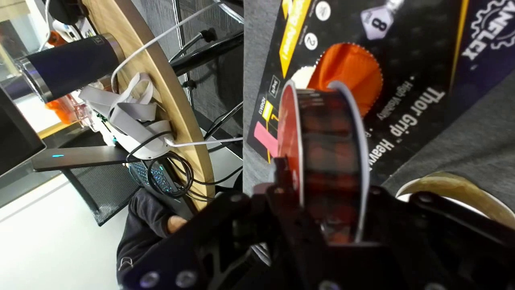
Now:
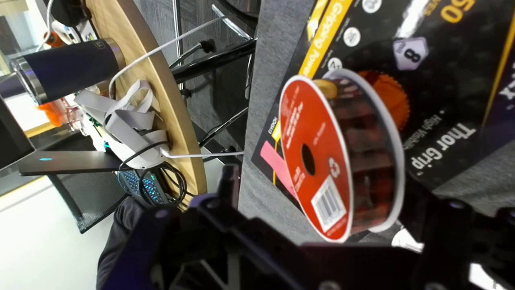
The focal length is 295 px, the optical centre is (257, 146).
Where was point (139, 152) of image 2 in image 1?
[144, 143]
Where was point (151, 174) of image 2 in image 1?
[159, 164]
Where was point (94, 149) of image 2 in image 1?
[104, 144]
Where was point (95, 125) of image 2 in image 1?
[103, 120]
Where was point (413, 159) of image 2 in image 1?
[391, 127]
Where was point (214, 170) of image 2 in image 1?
[222, 158]
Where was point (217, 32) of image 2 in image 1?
[216, 21]
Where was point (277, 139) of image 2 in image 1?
[267, 119]
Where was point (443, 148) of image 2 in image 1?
[417, 113]
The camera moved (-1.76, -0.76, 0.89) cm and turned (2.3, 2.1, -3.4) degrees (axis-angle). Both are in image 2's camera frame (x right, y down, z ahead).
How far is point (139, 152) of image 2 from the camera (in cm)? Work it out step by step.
In image 1: (144, 143)
Lens distortion: small
With the camera's turn undone = (144, 143) rotated by (-2.3, -2.1, 3.4) degrees = (131, 148)
Disparity in x = 131 - 139 = -8 px, too small to triangulate
Estimated depth: about 52.5 cm
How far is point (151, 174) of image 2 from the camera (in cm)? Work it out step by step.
In image 1: (159, 164)
Lens distortion: small
With the camera's turn undone = (159, 164) rotated by (-2.3, -2.1, 3.4) degrees = (145, 170)
Disparity in x = 145 - 151 = -6 px, too small to triangulate
Estimated depth: about 72.4 cm
